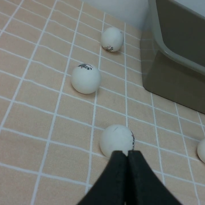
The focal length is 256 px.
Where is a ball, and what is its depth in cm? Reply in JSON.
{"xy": [116, 139], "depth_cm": 27.4}
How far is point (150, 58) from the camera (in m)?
0.407
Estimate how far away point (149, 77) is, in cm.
40.2
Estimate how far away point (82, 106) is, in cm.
32.9
